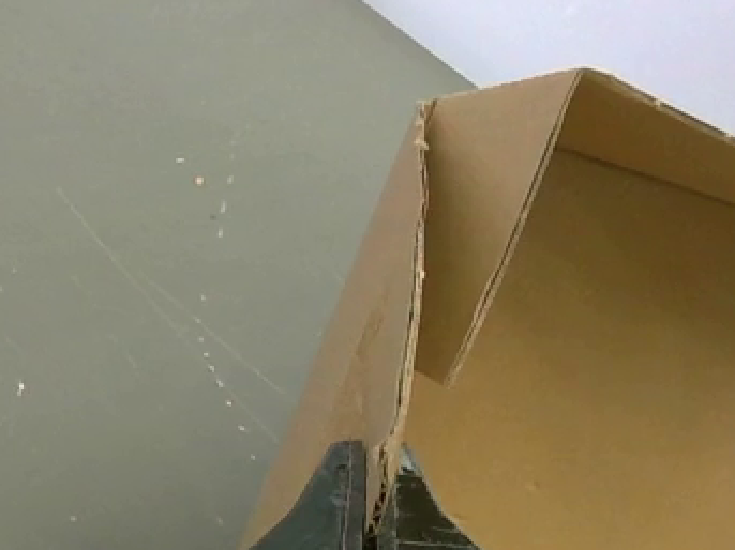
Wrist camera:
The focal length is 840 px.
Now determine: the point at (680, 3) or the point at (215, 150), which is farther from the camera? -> point at (680, 3)
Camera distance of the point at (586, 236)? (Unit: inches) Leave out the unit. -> 8.8
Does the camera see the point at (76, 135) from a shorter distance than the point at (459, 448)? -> No
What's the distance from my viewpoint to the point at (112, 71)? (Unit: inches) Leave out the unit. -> 20.2
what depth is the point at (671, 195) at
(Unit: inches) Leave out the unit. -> 8.5
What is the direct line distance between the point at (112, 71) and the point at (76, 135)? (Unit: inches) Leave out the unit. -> 3.1
